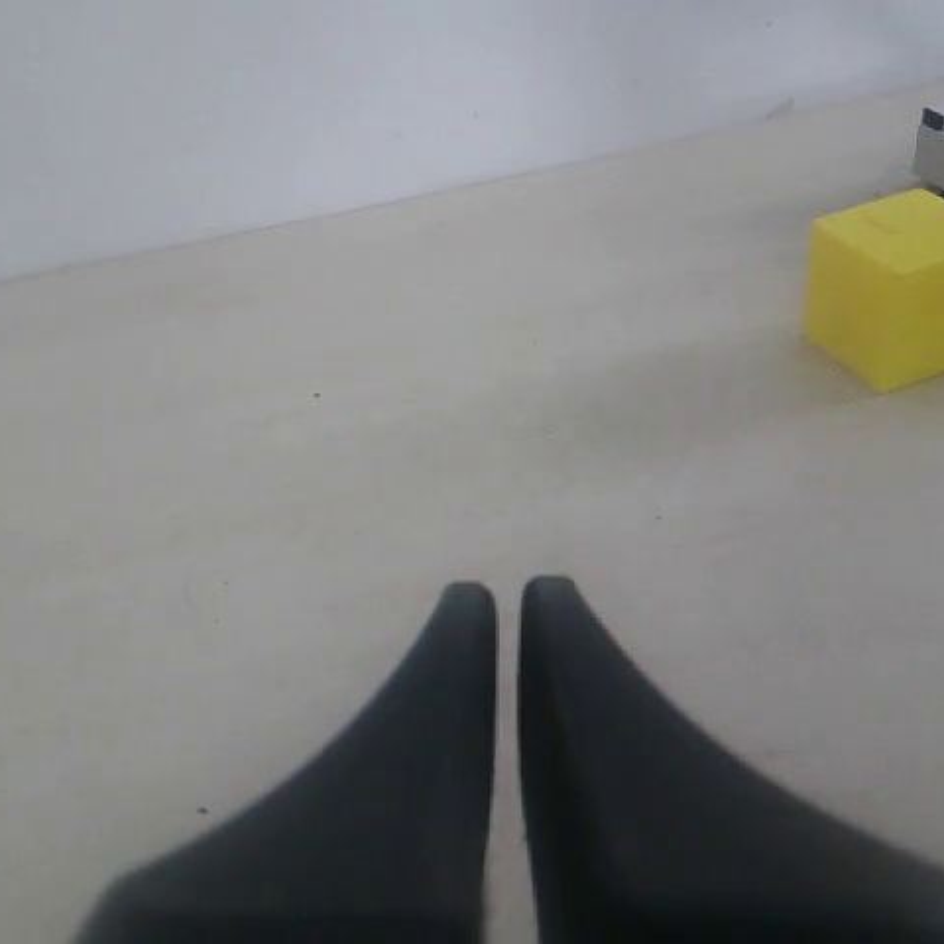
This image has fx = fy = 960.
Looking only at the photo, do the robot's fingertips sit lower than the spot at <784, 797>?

No.

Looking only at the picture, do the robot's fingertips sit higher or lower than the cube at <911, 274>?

Lower.

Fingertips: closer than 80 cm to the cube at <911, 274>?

Yes.

